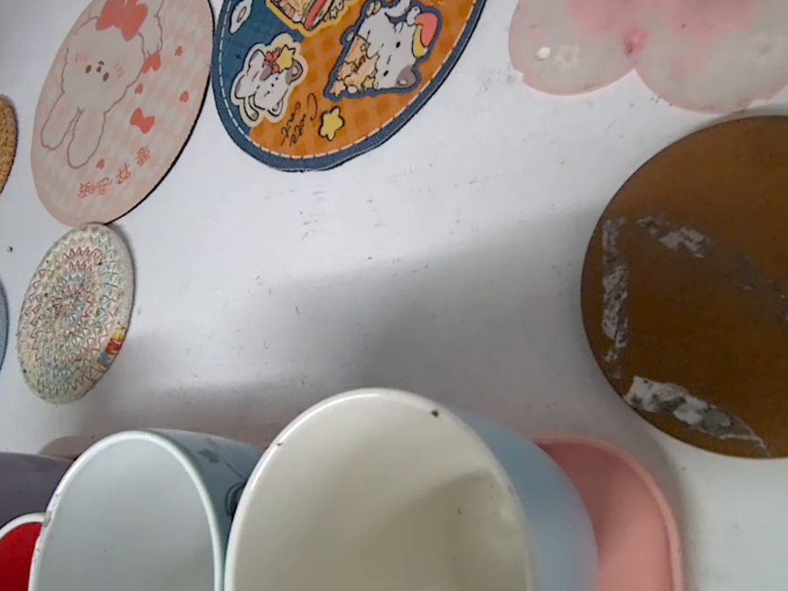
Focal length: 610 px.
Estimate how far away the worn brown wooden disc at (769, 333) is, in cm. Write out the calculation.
Actual size ≈ 10.8 cm
Endpoints: (769, 117), (769, 456)
Size in the image = 456 - 117 = 339 px
Distance = focal length * actual size / size in the image = 610 * 10.8 / 339 = 19.4 cm
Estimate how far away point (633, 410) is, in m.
0.212
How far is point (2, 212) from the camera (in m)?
0.453
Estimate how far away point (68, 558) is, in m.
0.193
